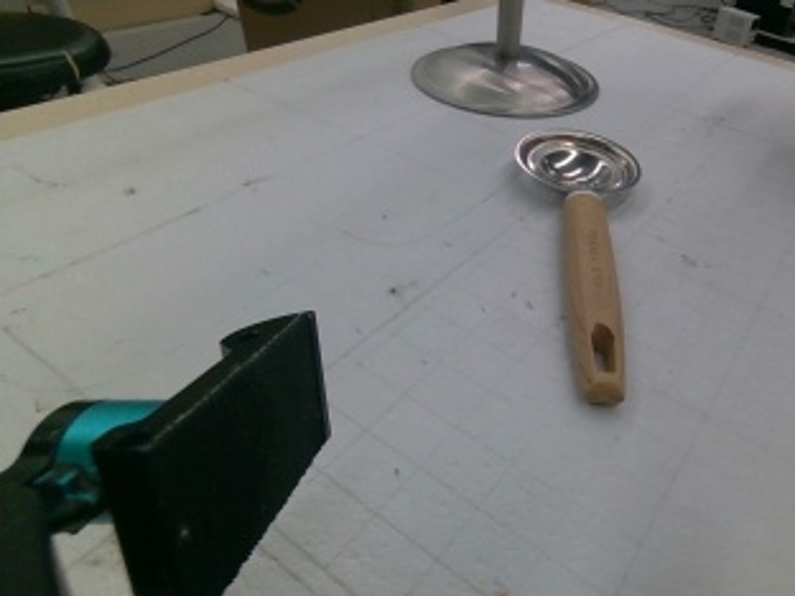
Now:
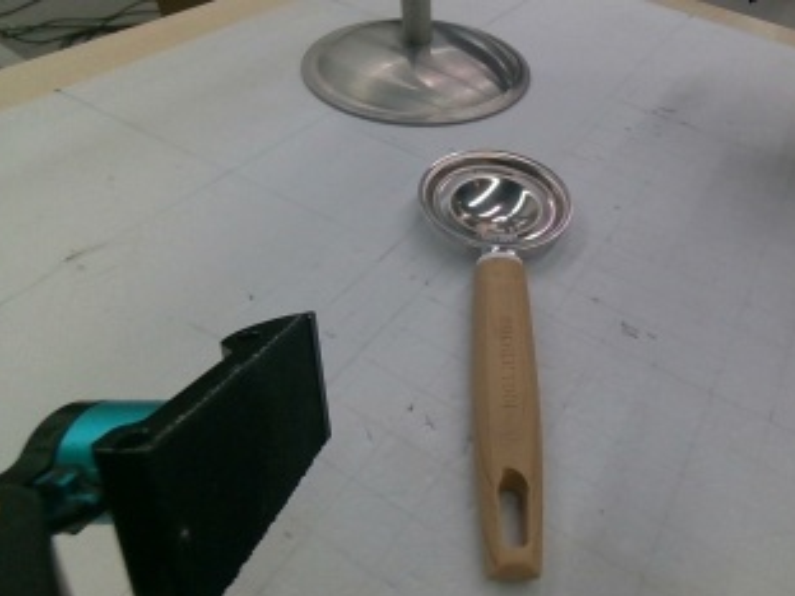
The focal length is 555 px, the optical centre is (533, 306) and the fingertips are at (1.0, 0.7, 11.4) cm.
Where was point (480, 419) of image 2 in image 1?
[573, 297]
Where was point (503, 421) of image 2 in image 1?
[593, 294]
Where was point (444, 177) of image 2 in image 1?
[535, 145]
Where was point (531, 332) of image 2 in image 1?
[611, 248]
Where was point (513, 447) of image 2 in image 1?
[602, 310]
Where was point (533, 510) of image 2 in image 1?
[619, 353]
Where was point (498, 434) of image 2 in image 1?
[590, 301]
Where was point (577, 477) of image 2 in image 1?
[649, 348]
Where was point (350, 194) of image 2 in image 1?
[456, 158]
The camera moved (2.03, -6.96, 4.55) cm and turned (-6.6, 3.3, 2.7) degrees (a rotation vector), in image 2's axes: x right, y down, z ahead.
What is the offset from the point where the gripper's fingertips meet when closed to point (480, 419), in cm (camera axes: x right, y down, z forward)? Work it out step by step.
In image 1: (573, 297)
Lens distortion: small
With the camera's turn undone = (573, 297) rotated by (6.6, -3.3, -2.7) degrees = (539, 232)
Parallax in y = 232 - 419 = -187 px
Pixels from centre = 232 - 306 = -74 px
Depth = (focal length × move down - pixels from centre × move ahead) / parallax = (555 × (-6.96) - (-74) × 4.55) / (-187) = (-3862.8 - (-336.7)) / (-187) = -3526.1 / (-187) = 18.9 cm
Right of the camera = (x - centre x) × depth / focal length = (480 - 533) × 18.9 / 555 = -1.8 cm
Down from the camera = (y - centre y) × depth / focal length = (419 - 306) × 18.9 / 555 = 3.8 cm
Offset = (right, down, depth) - fingertips = (-1.8, 3.8, 18.9) - (1.0, 0.7, 11.4) = (-2.8, 3.1, 7.5) cm
Between the fingers? no
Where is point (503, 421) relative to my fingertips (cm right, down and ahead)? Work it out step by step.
In image 1: (593, 294)
Lens distortion: small
With the camera's turn undone = (593, 294) rotated by (6.6, -3.3, -2.7) degrees = (559, 228)
Parallax in y = 228 - 421 = -193 px
Pixels from centre = 228 - 306 = -78 px
Depth = (focal length × move down - pixels from centre × move ahead) / parallax = (555 × (-6.96) - (-78) × 4.55) / (-193) = (-3862.8 - (-354.9)) / (-193) = -3507.9 / (-193) = 18.2 cm
Right of the camera = (x - centre x) × depth / focal length = (503 - 533) × 18.2 / 555 = -1.0 cm
Down from the camera = (y - centre y) × depth / focal length = (421 - 306) × 18.2 / 555 = 3.8 cm
Offset = (right, down, depth) - fingertips = (-1.0, 3.8, 18.2) - (1.0, 0.7, 11.4) = (-2.0, 3.1, 6.8) cm
Between the fingers? no
